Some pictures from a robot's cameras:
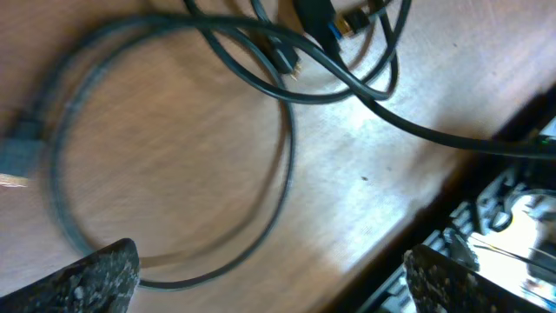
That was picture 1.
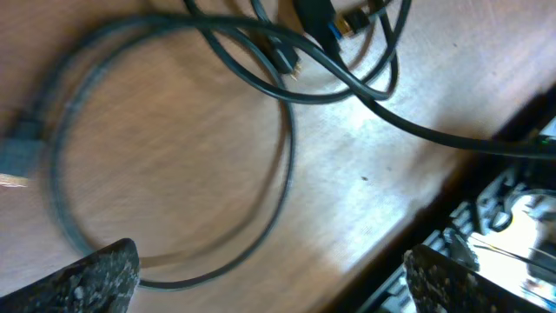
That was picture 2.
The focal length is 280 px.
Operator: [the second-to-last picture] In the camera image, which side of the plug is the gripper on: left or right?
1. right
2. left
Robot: 1. right
